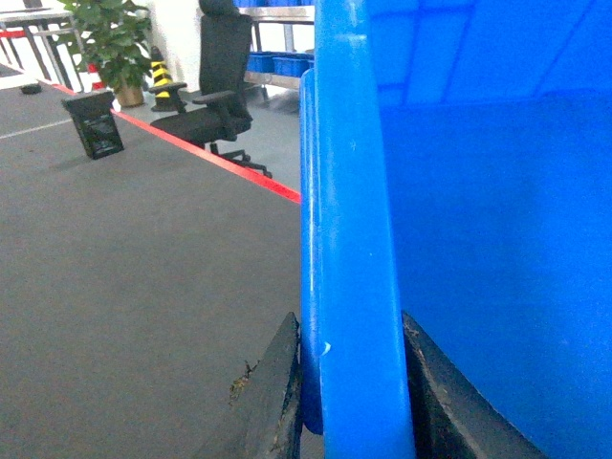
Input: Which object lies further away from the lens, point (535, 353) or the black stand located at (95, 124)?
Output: black stand located at (95, 124)
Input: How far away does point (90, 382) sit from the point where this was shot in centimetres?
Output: 39.8
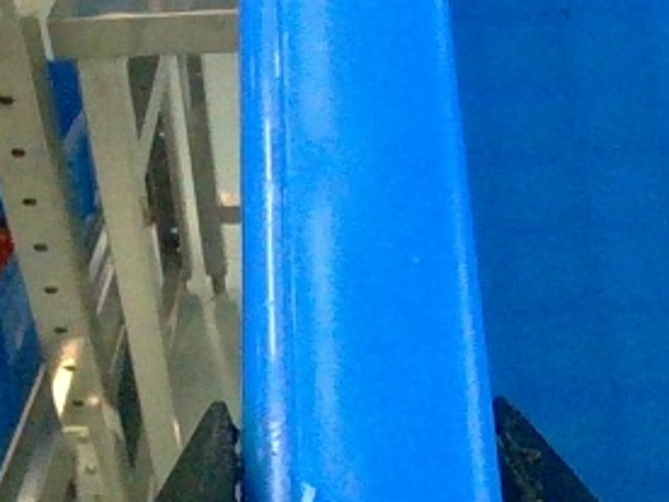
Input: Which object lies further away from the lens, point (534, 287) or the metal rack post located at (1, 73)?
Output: metal rack post located at (1, 73)
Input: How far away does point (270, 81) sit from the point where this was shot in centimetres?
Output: 8.6
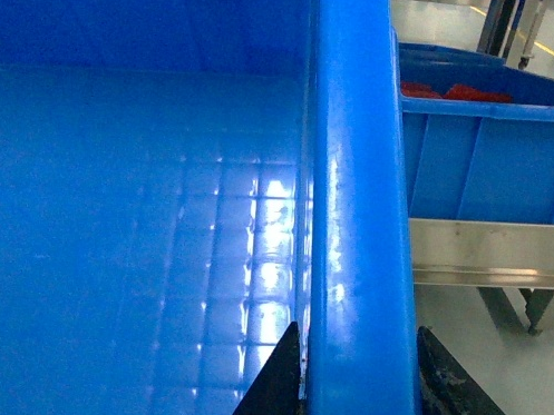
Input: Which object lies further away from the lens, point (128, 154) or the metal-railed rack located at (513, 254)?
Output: metal-railed rack located at (513, 254)
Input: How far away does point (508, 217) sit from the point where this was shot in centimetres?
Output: 60.1
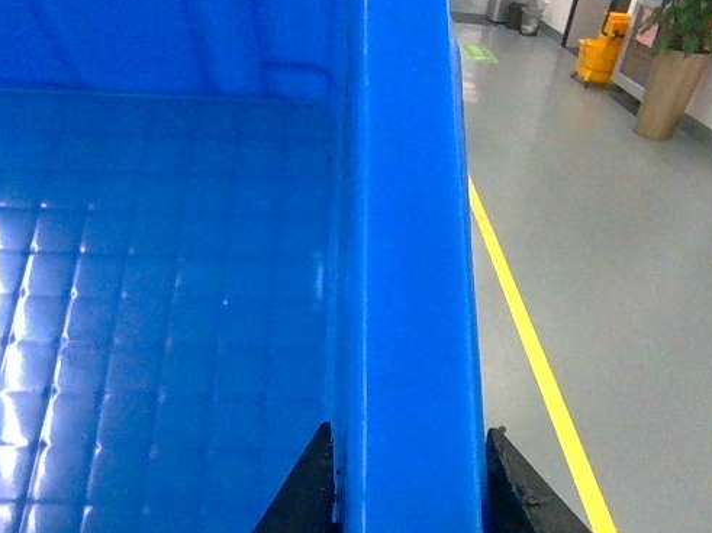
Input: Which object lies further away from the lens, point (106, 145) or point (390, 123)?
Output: point (106, 145)
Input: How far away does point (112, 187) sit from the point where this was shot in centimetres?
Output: 26.5
